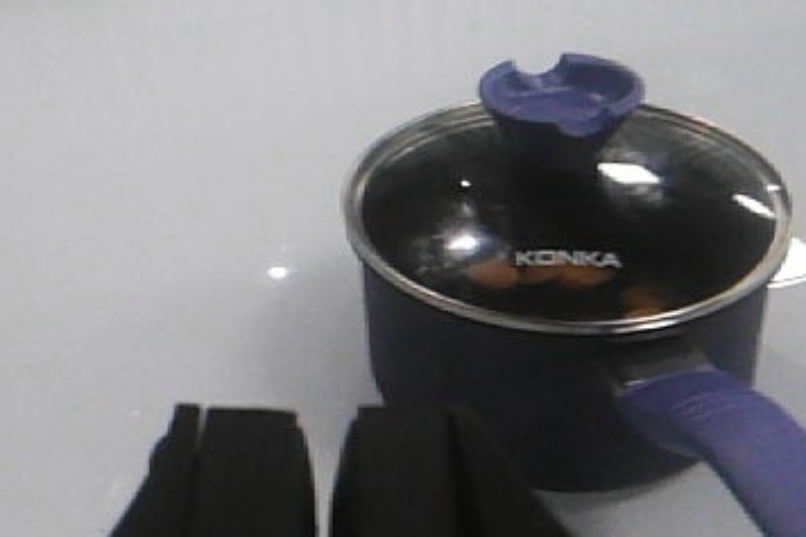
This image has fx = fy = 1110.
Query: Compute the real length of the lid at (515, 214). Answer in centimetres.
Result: 16.7 cm
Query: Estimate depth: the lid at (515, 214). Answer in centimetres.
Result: 41.3 cm
